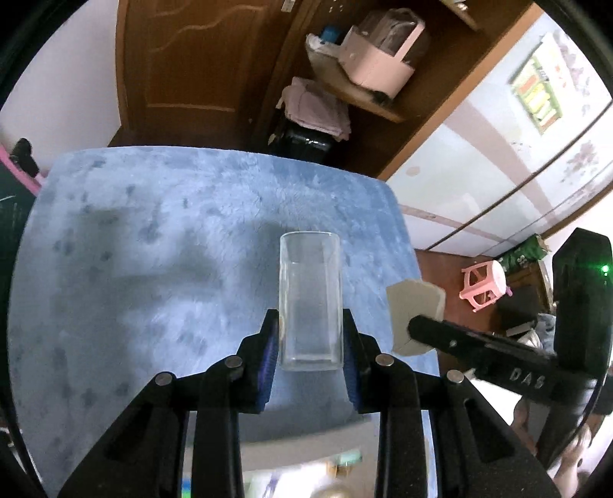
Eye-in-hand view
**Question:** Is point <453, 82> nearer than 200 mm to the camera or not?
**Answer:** no

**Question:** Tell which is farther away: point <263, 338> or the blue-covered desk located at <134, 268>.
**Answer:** blue-covered desk located at <134, 268>

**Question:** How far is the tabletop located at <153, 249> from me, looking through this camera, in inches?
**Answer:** 9.1

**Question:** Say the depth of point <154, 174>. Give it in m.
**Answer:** 0.263

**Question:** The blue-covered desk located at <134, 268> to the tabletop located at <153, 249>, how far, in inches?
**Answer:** 1.3

